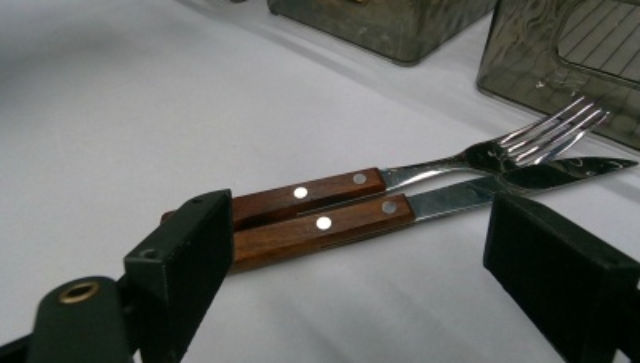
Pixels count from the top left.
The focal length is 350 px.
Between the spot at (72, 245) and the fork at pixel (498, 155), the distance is 200 mm.
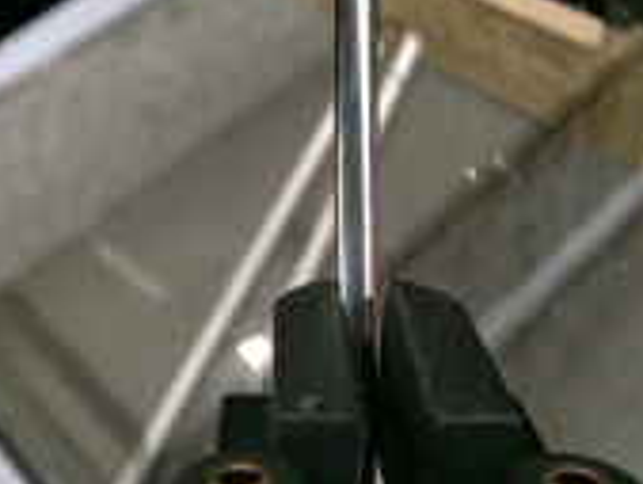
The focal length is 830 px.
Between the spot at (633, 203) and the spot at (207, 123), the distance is 176 mm.
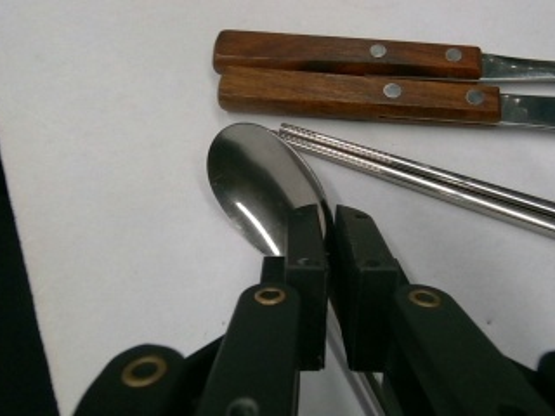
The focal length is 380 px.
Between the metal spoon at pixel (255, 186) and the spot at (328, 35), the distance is 85 mm.
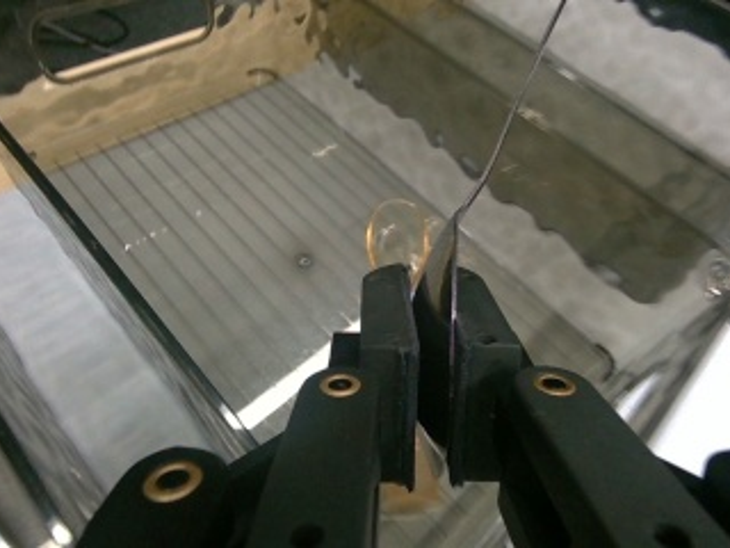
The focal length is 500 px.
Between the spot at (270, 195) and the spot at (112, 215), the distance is 71 mm.
